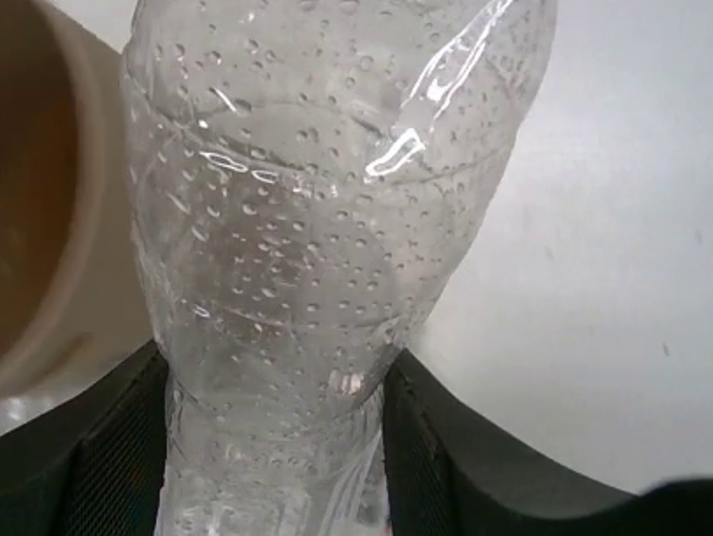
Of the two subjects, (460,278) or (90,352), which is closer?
(90,352)

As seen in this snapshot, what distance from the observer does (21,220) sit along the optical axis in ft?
1.337

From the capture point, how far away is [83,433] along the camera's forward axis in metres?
0.090

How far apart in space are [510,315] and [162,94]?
0.339 m

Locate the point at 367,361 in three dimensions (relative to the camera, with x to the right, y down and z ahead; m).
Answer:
(0.002, 0.018, 0.136)

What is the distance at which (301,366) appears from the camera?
13.2 centimetres

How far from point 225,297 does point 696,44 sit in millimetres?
399

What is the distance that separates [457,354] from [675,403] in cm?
12.7

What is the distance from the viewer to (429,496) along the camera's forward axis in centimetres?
8.7

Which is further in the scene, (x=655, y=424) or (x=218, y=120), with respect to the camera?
(x=655, y=424)

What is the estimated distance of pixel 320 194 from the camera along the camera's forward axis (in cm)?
13.3

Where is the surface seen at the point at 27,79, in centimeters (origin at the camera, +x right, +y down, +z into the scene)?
(-17.6, -10.0, 35.5)

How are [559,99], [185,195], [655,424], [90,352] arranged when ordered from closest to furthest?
[185,195], [90,352], [655,424], [559,99]

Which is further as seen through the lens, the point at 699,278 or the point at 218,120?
the point at 699,278

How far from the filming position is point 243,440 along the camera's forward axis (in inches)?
5.43

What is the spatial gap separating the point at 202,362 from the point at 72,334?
0.464 ft

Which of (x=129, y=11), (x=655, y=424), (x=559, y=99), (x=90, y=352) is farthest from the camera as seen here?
(x=129, y=11)

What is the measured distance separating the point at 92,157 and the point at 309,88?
13.2 cm

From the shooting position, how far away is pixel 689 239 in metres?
0.413

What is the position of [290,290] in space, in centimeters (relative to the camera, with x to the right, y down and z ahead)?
(-1.3, 0.4, 12.9)

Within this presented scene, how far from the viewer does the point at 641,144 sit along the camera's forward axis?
1.400 feet

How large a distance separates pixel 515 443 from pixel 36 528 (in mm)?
59

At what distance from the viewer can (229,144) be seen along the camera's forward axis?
0.430 feet
